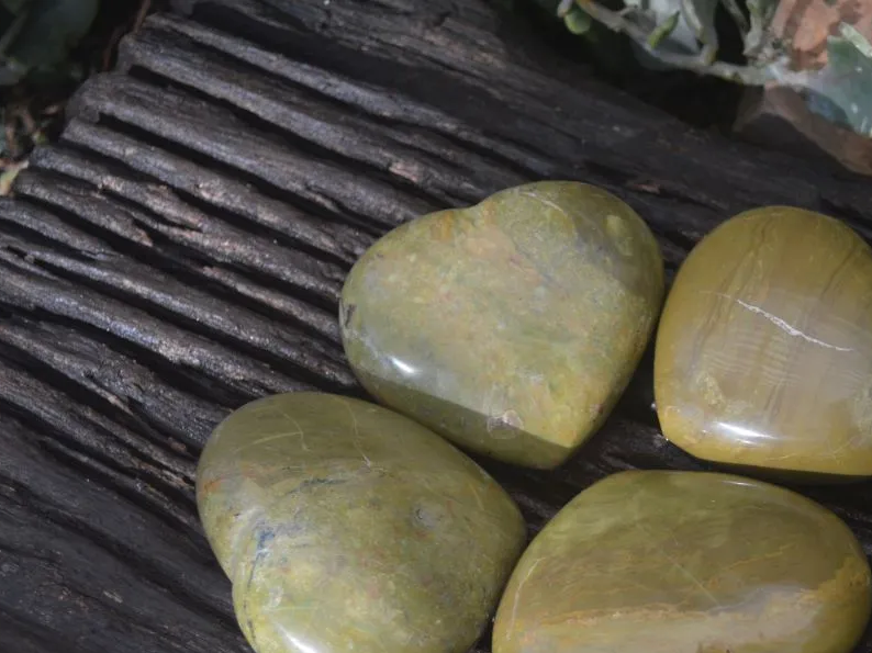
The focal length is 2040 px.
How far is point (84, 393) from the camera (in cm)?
45.6
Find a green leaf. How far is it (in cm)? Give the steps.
Location: (851, 82)
Endpoints: (845, 24), (860, 134)
Size in the image = √((860 - 845)² + (134 - 24)²) = 111 px
Physical size ≈ 2.5 cm
Distance = focal length × physical size / size in the image = 2040 × 2.5 / 111 = 45.9 cm
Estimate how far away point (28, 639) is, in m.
0.44
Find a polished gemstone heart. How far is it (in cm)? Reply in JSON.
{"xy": [674, 609], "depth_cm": 38.8}
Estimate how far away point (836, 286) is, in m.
0.41
